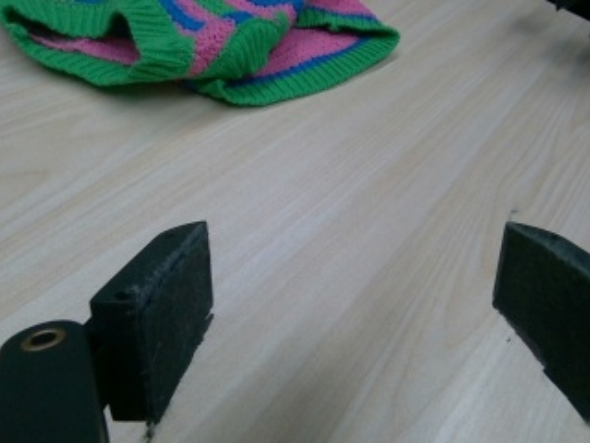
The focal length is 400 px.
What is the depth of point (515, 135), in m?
0.248
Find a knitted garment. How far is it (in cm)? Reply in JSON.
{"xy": [255, 50], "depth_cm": 21.0}
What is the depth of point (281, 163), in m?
0.197
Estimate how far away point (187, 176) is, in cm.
18.1
